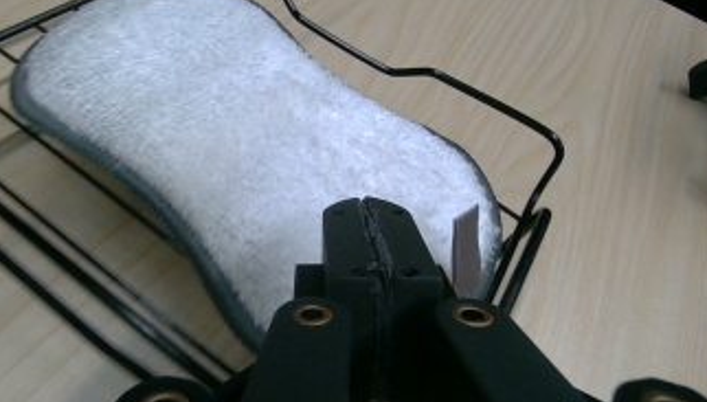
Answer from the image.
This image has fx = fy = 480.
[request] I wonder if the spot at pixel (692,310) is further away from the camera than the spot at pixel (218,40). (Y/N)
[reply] Y.
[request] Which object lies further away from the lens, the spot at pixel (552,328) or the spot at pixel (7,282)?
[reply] spot at pixel (552,328)
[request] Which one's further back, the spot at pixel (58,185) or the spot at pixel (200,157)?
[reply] spot at pixel (58,185)
